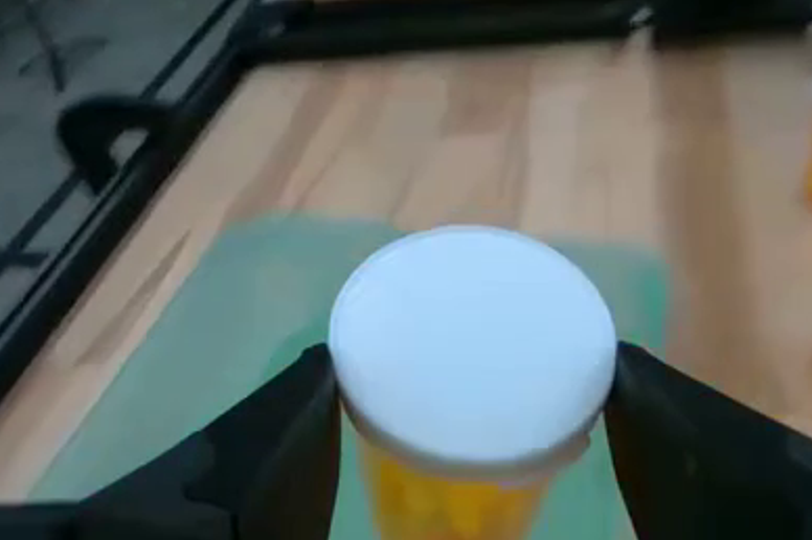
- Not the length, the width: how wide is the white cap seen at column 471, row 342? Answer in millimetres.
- 43 millimetres
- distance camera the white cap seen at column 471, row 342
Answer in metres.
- 0.103 metres
